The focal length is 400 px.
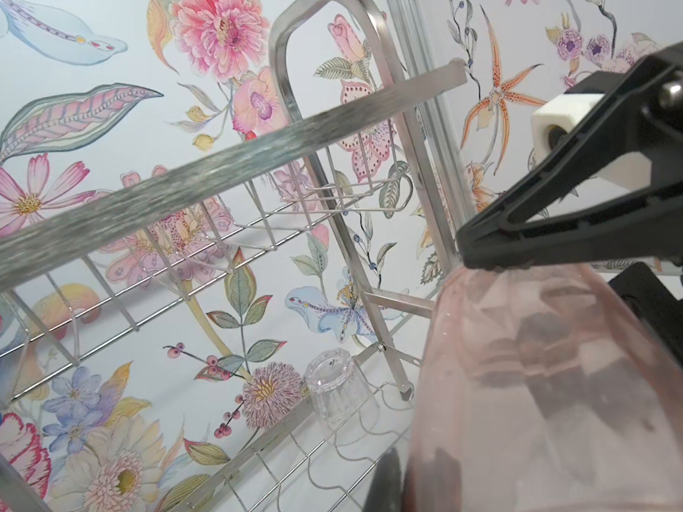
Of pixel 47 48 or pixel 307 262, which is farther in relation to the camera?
pixel 307 262

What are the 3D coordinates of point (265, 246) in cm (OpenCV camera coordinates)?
(-10.3, -1.4, 60.7)

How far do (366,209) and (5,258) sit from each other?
57.7cm

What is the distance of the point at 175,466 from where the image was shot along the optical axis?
0.536 metres

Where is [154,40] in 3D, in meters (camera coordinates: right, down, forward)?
(-0.214, -0.239, 0.518)

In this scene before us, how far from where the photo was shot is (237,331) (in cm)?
58.6

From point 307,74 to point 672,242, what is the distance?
0.615 m

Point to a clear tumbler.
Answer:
(339, 393)

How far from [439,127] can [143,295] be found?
1.788 feet

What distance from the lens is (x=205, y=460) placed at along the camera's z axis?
1.813 feet

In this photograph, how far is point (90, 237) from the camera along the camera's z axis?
0.139 meters

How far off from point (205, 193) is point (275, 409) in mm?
509

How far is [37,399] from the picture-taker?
471 millimetres

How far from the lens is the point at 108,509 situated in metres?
0.498

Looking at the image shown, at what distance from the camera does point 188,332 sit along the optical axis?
0.551 m

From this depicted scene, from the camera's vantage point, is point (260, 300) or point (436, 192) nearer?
point (436, 192)

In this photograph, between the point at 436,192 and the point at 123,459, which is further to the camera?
the point at 123,459

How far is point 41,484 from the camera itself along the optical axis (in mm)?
470
